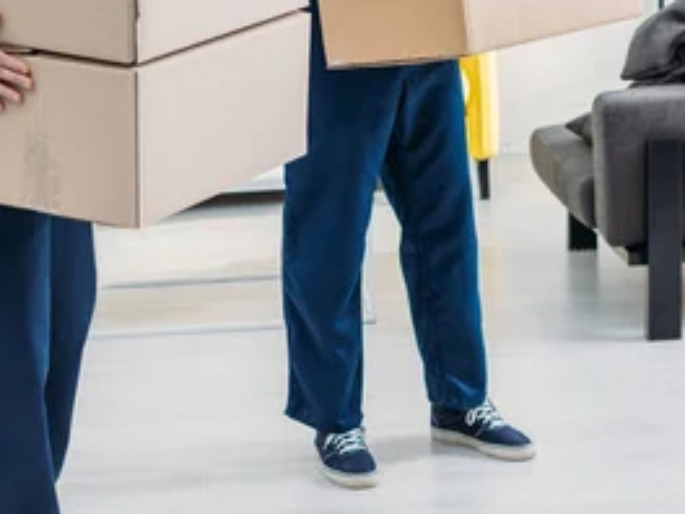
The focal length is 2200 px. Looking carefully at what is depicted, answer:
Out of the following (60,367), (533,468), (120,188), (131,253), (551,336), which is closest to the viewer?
(120,188)

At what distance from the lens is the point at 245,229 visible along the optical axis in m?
5.93

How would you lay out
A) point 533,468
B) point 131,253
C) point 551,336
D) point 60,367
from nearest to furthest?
1. point 60,367
2. point 533,468
3. point 551,336
4. point 131,253

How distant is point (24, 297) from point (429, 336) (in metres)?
1.08

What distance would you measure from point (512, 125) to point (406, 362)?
2.51 metres

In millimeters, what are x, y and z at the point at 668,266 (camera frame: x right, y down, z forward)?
(662, 18, 4505)

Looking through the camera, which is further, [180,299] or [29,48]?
[180,299]

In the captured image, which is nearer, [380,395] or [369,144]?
[369,144]

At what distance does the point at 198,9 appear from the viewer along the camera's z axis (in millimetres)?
2685

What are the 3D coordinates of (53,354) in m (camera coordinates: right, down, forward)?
(-0.41, 0.14, 3.14)

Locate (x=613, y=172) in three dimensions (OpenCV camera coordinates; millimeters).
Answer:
(553, -172, 4509)

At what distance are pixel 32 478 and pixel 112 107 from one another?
643mm

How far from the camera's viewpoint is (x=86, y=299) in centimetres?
313

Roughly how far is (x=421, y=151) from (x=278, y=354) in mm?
1034

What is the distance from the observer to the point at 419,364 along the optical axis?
14.6 ft

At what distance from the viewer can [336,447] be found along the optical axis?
372cm

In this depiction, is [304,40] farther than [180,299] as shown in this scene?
No

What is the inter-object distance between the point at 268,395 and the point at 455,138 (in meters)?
0.85

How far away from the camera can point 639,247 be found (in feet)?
15.0

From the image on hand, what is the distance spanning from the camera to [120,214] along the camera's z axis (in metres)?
2.64

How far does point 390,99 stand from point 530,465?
0.70 metres

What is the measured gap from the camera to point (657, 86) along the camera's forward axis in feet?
15.1

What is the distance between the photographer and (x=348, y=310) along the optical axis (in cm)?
369
